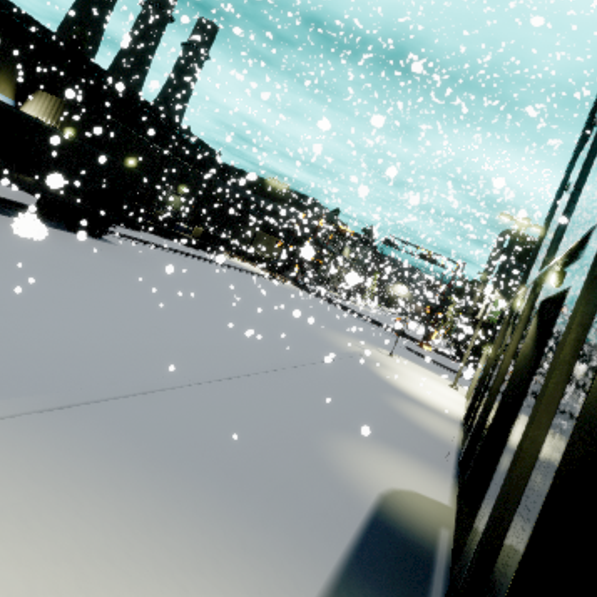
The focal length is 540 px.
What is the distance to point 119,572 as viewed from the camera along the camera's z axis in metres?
4.84

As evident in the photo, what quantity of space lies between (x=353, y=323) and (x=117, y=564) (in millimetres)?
43820

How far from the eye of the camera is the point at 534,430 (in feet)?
20.2

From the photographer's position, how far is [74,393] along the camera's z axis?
753 centimetres

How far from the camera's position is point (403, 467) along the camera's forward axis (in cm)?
1179

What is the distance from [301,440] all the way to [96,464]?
478 cm

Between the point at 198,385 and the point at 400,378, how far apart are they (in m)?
15.7

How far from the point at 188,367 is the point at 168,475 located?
18.9 ft

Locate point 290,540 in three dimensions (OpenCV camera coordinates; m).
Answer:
(-0.13, 2.70, 6.71)

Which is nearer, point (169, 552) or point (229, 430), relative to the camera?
point (169, 552)

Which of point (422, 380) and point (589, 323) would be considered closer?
point (589, 323)

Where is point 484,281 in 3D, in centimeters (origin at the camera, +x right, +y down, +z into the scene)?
(2117, -245, 6330)

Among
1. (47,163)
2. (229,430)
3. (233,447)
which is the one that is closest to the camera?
(233,447)

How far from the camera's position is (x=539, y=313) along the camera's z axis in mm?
12618

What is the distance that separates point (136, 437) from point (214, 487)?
48.4 inches

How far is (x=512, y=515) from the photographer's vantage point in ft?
20.3

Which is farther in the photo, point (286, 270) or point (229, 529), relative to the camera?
point (286, 270)

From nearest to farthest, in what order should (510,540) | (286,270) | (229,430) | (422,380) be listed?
(510,540), (229,430), (422,380), (286,270)

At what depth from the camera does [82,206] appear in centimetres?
2403

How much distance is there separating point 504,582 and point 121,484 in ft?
12.7

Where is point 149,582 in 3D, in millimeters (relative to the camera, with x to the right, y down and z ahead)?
(-1272, 2323, 4907)

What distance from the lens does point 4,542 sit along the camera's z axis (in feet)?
14.7

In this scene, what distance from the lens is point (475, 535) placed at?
6692 mm
